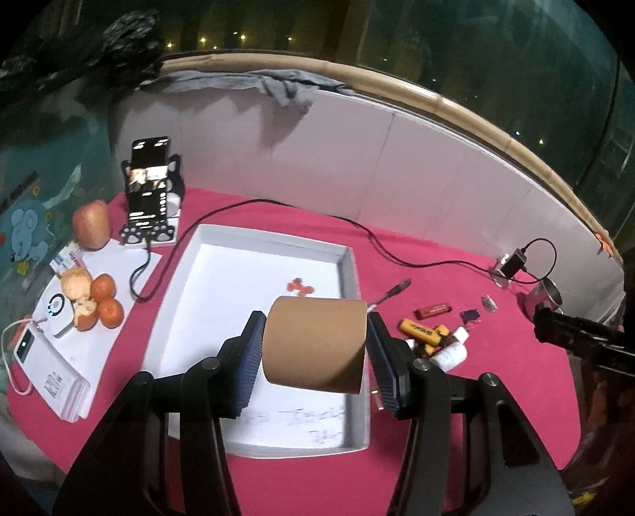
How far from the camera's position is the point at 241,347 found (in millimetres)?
86

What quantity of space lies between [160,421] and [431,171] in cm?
51.2

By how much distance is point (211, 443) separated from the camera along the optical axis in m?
0.044

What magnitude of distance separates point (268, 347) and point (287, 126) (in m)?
0.393

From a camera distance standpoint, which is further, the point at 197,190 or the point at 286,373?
the point at 197,190

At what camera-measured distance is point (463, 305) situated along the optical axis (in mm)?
417

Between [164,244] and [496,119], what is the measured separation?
774 millimetres

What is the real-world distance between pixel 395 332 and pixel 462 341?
4.77 inches

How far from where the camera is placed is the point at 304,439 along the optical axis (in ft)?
0.746

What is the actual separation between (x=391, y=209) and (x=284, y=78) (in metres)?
0.332

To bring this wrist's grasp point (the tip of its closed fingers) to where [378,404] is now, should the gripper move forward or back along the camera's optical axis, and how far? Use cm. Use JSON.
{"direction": "forward", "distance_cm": 14.0}

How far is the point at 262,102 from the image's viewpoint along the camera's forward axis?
0.354 m

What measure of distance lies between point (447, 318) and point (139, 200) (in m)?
0.573

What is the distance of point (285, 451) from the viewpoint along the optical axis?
20.5 cm

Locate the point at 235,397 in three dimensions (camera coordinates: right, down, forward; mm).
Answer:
(-25, 44, 66)

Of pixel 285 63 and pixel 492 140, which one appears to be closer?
pixel 285 63

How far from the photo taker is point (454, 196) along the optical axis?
0.449 m

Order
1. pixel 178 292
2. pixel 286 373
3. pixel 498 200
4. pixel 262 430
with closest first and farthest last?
pixel 286 373 → pixel 262 430 → pixel 178 292 → pixel 498 200

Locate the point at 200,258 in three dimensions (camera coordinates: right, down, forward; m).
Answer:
(-0.183, -0.002, 0.365)

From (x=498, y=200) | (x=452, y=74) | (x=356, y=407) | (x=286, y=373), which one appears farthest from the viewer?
(x=498, y=200)

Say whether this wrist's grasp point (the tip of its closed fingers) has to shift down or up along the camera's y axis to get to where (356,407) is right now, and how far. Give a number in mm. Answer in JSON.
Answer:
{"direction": "down", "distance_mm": 140}

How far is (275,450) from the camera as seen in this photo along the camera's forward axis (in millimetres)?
205

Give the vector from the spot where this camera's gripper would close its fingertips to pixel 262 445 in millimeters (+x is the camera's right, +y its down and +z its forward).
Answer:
(-58, 173, 82)

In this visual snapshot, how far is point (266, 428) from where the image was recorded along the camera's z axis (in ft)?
0.747

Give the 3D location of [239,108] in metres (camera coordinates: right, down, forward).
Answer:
(-0.131, -0.268, 0.359)

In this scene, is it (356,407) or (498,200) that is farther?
(498,200)

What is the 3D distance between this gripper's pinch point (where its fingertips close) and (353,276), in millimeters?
239
